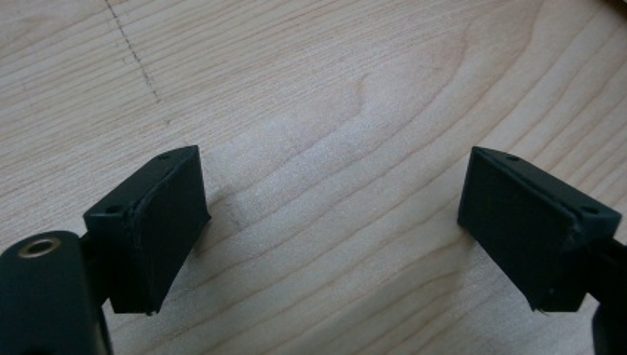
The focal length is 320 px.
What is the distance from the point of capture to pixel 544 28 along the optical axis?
137 mm

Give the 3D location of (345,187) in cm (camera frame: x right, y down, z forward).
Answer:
(1.0, 0.3, 10.7)

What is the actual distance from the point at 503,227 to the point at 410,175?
3.8 centimetres

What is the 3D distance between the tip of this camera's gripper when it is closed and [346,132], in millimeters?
19

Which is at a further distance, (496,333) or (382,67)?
(382,67)

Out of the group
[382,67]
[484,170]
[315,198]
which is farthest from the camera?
[382,67]

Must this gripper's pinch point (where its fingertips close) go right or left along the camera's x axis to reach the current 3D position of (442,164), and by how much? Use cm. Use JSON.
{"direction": "right", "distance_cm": 3.5}

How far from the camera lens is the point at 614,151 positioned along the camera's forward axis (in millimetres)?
114

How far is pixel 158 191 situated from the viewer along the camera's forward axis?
69 millimetres

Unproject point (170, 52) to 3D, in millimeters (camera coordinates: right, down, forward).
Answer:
(-57, -50, 128)

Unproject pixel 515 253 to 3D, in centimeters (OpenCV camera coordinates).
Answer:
(4.6, 1.7, 7.2)

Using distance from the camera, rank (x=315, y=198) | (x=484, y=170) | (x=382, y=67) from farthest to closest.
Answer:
1. (x=382, y=67)
2. (x=315, y=198)
3. (x=484, y=170)

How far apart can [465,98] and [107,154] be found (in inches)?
5.17

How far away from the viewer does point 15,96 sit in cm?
11.8

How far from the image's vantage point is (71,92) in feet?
0.391

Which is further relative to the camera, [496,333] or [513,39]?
[513,39]

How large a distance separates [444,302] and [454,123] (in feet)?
0.206

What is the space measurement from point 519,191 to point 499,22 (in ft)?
0.343

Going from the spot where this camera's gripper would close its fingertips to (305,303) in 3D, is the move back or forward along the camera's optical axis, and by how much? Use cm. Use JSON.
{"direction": "back", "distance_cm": 1.9}

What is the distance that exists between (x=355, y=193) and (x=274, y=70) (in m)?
0.059

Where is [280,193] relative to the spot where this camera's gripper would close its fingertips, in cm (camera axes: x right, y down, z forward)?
(-2.1, 0.3, -0.6)

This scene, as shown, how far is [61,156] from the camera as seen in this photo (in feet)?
0.357

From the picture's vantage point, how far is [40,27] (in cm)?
13.1

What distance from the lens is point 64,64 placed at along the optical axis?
124 mm

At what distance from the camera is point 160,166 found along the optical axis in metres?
0.078

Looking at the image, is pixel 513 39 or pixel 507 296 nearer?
pixel 507 296

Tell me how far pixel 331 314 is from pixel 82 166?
9.5 centimetres
